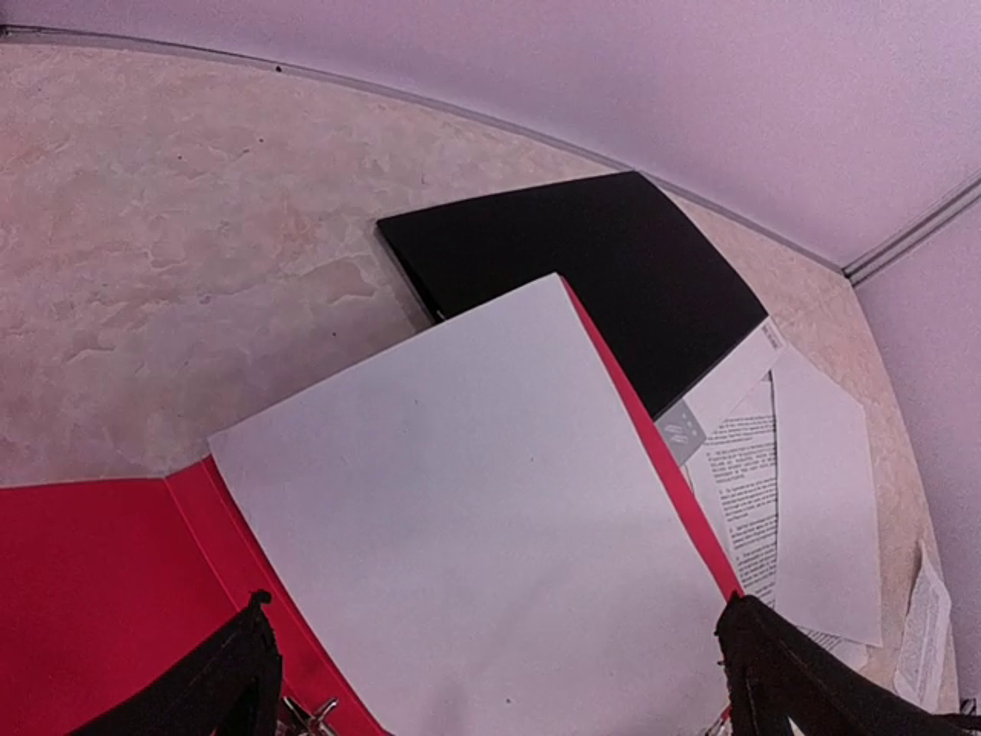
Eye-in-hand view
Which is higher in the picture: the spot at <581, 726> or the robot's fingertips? The robot's fingertips
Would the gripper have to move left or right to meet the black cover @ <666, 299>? right
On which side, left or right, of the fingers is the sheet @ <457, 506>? left
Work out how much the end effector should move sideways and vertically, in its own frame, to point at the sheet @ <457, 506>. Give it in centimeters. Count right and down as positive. -1.7, 8.2
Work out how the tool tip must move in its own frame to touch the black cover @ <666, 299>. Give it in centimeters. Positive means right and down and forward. 13.7, 4.3, 32.7
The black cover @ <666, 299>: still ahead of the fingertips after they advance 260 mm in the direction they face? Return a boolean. True
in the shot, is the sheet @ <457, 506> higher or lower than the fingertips Higher
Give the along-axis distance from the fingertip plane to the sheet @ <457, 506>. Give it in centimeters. 13.5
